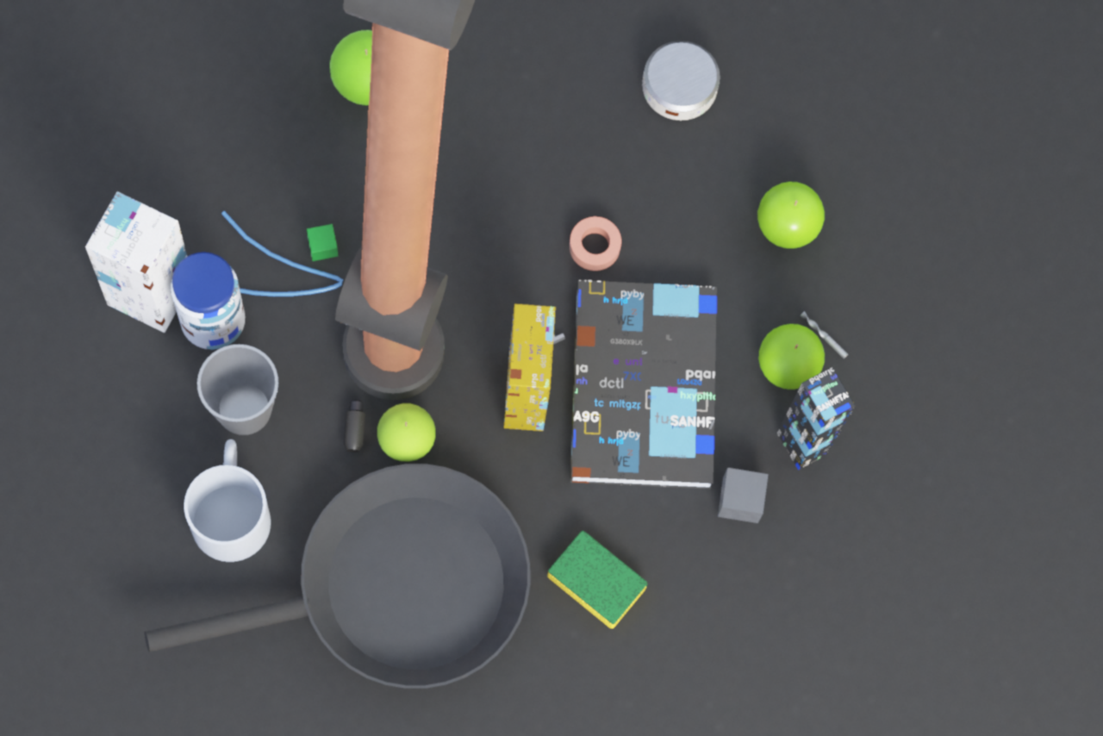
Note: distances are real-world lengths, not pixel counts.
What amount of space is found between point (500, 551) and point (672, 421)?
23.3cm

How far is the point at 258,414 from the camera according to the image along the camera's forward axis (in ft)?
8.858

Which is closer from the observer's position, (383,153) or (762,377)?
(383,153)

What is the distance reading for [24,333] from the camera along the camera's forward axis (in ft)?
9.243

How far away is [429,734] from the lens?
2.714m

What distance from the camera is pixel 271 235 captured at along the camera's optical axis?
286.2 cm

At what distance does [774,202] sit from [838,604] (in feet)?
1.453

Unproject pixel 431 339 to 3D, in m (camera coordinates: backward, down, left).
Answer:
(-2.800, -0.030, 0.130)

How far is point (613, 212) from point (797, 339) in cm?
26.2

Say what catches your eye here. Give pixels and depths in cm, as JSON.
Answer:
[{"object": "pan", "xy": [401, 579], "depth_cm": 275.5}, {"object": "cube", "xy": [322, 242], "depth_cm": 283.2}]

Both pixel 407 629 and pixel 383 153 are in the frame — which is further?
pixel 407 629

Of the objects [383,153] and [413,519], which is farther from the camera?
[413,519]

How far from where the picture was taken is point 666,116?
291.7 cm

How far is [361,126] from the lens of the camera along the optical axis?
2904 millimetres

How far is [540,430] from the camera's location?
2.811 m

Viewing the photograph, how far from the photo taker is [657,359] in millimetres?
2817

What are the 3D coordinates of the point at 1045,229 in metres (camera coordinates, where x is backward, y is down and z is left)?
(-2.907, -0.155, -0.553)

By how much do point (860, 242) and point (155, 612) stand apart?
873 millimetres
